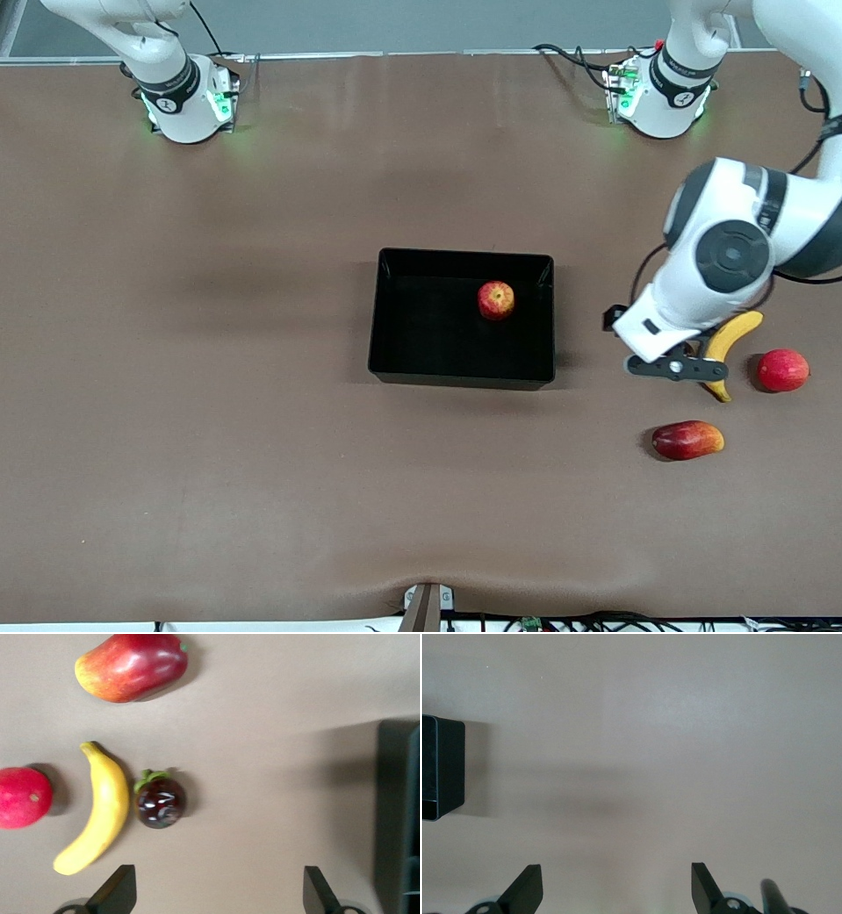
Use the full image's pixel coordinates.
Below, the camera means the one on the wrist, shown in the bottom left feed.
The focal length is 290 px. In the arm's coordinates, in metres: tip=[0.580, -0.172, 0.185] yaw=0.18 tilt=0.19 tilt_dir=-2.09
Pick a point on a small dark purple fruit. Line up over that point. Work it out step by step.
Small dark purple fruit: at (159, 802)
Where the gripper would land: (248, 787)
Gap right in the image ~ -0.094 m
Gap up in the image ~ -0.005 m
Image right, in the arm's axes = (cos(yaw), sin(yaw)) = (cos(0.18), sin(0.18)) = (0.984, 0.179)
Image up, in the arm's axes = (-sin(yaw), cos(yaw)) = (-0.179, 0.984)
Move = gap right * image right + gap up * image up = -0.094 * (0.984, 0.179) + (-0.005) * (-0.179, 0.984) = (-0.092, -0.022) m
Goal = tip + move = (0.580, -0.172) + (-0.092, -0.022) = (0.488, -0.194) m
Distance to move = sqrt((-0.092)**2 + (-0.022)**2) = 0.095 m
Already lined up (within 0.02 m)? 0.095 >= 0.02, so no
